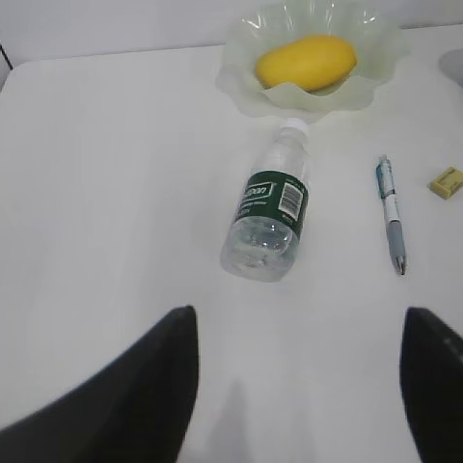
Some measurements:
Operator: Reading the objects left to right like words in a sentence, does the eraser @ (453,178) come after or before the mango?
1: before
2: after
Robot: 2
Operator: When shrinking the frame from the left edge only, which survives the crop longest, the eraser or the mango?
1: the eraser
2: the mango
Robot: 1
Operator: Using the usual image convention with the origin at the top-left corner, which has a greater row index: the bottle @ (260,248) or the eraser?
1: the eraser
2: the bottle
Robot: 2
